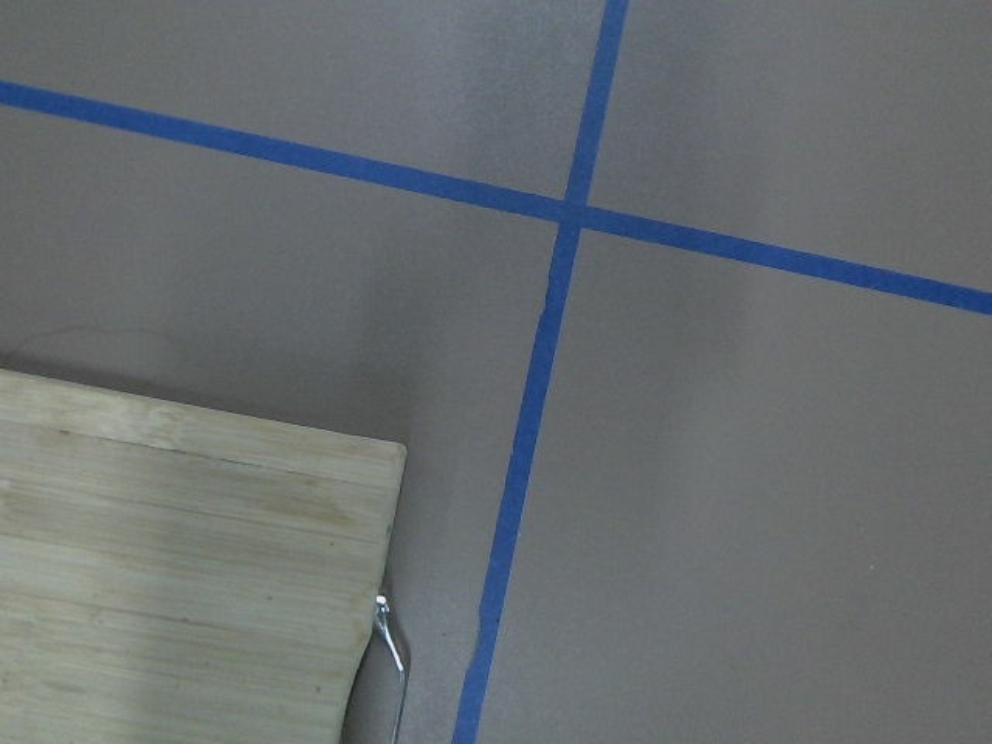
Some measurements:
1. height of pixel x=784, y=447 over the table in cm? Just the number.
0.0
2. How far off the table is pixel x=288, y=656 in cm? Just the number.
1.9
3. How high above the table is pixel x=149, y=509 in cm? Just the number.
2.0
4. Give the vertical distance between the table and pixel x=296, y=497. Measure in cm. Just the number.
1.9
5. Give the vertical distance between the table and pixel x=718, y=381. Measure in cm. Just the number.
0.0
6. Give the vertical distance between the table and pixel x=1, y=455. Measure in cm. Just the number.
1.9
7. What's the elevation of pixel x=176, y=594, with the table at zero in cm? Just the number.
2.0
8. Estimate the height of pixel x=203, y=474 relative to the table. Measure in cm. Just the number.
1.9
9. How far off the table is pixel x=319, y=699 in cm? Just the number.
1.8
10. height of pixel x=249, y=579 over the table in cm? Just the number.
1.9
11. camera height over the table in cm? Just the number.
32.4
